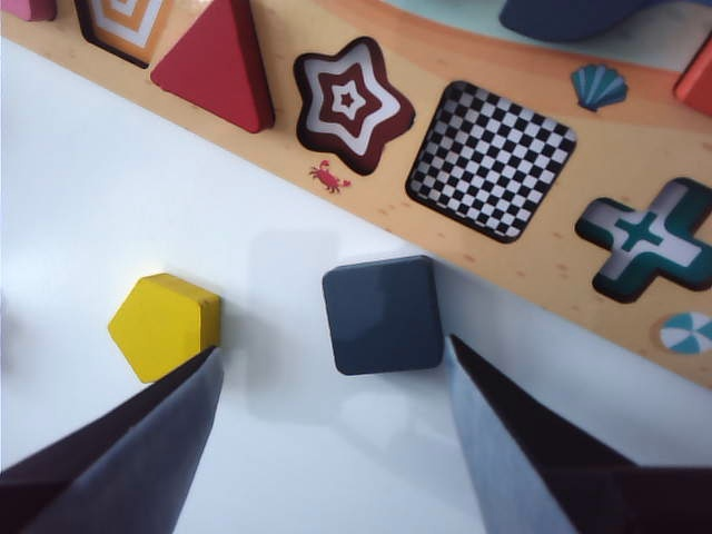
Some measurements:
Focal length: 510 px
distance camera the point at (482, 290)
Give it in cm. approximately 14.6cm
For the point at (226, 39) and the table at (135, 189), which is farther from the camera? the table at (135, 189)
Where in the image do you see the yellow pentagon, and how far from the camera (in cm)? (165, 326), 16.3cm
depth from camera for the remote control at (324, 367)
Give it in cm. no remote control in this image
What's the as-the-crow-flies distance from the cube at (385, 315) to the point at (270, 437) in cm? approximately 6.6cm
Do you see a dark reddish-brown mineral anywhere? no
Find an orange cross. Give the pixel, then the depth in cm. not in the image
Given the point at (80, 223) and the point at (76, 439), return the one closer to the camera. the point at (76, 439)
